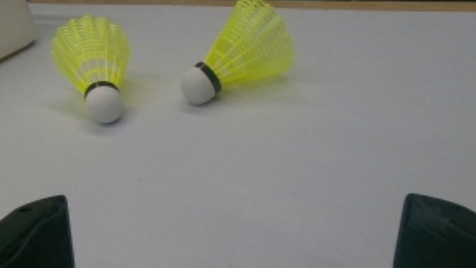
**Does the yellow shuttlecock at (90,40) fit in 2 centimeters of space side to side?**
no

